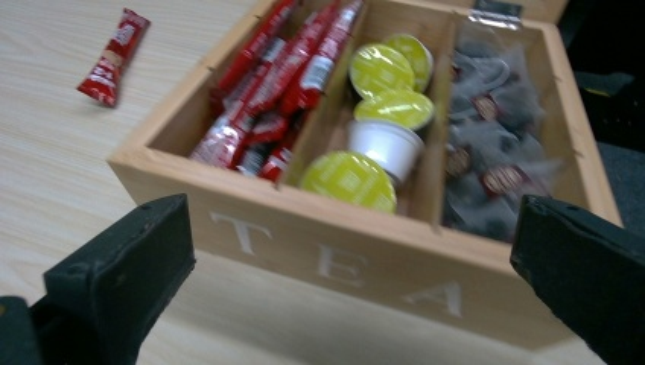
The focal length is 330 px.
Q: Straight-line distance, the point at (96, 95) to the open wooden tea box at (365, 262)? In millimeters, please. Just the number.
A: 259
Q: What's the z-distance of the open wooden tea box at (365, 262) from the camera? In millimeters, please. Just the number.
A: 154
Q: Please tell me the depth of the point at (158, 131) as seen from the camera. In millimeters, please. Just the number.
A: 165
